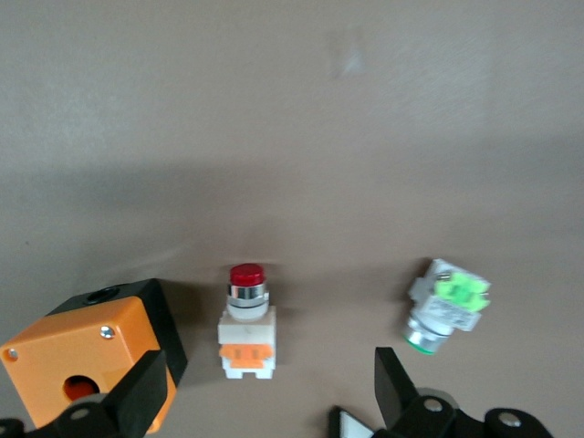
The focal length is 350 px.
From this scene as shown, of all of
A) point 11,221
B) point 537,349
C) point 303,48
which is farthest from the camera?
point 537,349

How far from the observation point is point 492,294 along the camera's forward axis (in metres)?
0.262

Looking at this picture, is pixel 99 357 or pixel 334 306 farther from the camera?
pixel 334 306

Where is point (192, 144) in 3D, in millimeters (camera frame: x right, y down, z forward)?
(-68, -52, 233)

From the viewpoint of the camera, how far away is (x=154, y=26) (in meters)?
0.215

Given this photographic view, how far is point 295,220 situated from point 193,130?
90mm

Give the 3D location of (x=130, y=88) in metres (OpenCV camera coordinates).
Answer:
(-0.105, -0.086, 0.223)

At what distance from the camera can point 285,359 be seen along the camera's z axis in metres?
0.273

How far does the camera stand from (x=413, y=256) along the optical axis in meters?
0.254

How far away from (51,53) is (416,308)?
11.43 inches

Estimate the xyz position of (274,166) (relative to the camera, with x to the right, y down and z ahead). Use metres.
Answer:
(-0.014, -0.038, 0.237)

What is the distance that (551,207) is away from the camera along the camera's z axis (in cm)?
24.6

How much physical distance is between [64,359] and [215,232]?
0.115 metres

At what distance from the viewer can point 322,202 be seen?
0.798 ft

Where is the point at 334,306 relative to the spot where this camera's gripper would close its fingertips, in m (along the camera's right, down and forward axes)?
(0.040, -0.001, 0.098)

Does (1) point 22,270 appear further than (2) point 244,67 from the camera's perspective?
Yes

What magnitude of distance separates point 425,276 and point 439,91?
5.00 inches

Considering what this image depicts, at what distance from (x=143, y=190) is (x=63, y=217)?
0.199 feet

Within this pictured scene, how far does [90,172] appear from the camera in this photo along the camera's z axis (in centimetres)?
23.6

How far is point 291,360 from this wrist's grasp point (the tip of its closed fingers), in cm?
11.8

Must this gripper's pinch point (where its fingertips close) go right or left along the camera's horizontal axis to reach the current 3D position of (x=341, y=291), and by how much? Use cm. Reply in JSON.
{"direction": "right", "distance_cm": 4.5}

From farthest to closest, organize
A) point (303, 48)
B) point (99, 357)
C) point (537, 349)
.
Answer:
1. point (537, 349)
2. point (303, 48)
3. point (99, 357)

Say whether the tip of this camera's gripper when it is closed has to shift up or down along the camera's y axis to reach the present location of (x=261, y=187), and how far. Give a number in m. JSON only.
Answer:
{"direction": "up", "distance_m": 0.086}

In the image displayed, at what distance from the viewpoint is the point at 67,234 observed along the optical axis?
0.808 ft

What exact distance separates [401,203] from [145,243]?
0.181 meters

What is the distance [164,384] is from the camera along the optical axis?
14.9 cm

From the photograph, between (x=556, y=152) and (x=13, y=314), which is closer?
(x=556, y=152)
